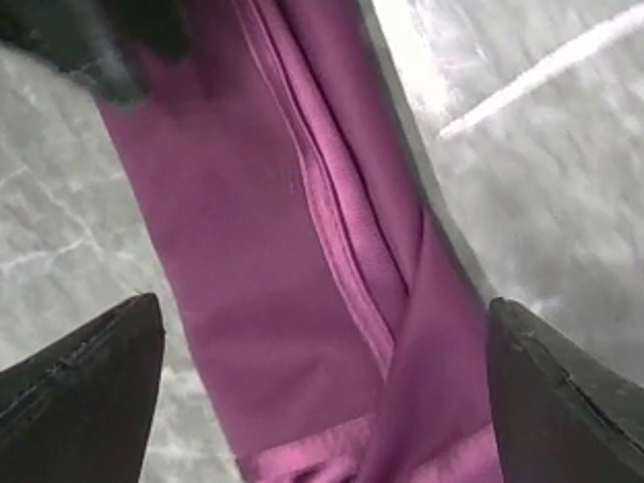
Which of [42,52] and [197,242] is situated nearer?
[42,52]

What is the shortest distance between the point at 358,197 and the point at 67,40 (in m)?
0.083

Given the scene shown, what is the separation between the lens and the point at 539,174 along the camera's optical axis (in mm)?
206

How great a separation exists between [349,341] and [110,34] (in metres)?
0.102

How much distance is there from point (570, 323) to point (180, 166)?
0.119 m

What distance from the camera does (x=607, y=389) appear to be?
98 millimetres

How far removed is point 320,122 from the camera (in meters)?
0.217

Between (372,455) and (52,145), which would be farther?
(52,145)

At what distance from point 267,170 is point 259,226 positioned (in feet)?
0.055

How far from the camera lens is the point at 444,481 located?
0.219 meters

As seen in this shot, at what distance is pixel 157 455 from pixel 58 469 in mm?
202

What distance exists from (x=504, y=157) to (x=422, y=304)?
0.044 metres

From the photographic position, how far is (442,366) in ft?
0.705

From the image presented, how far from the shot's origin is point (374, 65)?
0.220 meters

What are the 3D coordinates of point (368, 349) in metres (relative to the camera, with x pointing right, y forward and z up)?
(0.013, 0.224, -0.030)

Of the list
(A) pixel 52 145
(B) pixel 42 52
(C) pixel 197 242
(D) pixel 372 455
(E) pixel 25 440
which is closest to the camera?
(E) pixel 25 440

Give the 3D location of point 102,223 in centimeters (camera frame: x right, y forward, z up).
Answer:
(-7.5, 28.1, 0.6)

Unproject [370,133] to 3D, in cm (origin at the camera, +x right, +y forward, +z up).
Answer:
(1.3, 21.4, 2.9)

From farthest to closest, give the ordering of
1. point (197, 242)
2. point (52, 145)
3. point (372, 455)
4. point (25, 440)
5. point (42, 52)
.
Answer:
point (52, 145) > point (197, 242) > point (372, 455) > point (42, 52) > point (25, 440)

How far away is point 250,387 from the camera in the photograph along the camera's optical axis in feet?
0.784

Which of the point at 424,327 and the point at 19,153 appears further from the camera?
the point at 19,153

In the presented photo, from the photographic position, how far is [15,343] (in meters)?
0.318

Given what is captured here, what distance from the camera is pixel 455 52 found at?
0.209m
